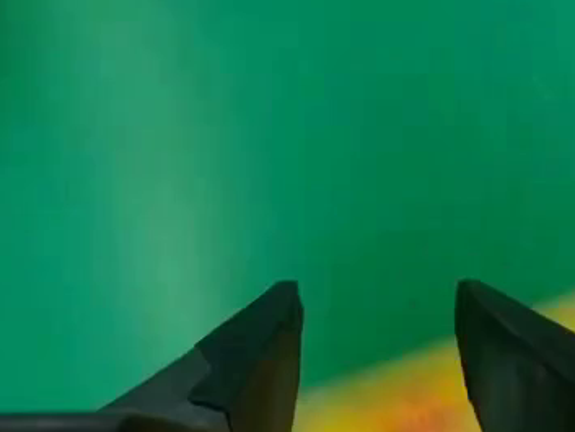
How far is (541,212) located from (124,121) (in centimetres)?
14.5

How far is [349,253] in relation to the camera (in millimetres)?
174

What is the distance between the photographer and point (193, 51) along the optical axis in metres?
0.184

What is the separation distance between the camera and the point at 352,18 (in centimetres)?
18.4

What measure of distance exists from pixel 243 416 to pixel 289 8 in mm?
155

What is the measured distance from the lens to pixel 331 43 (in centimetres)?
18.3

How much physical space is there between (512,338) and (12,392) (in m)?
0.156

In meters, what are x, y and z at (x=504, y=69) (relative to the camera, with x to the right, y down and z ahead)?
(0.077, -0.052, 0.182)

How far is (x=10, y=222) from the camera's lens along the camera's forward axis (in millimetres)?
177

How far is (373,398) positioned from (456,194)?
73 millimetres

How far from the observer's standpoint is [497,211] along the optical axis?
175 millimetres

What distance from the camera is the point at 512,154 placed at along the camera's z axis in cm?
17.8

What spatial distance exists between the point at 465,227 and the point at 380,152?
38 mm

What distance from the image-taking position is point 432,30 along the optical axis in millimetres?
184

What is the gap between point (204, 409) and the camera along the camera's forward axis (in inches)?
2.34

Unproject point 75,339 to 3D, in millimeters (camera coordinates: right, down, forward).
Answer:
(-66, 39, 172)

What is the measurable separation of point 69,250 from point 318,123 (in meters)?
0.091

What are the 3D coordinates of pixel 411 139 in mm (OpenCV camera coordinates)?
(43, -26, 179)
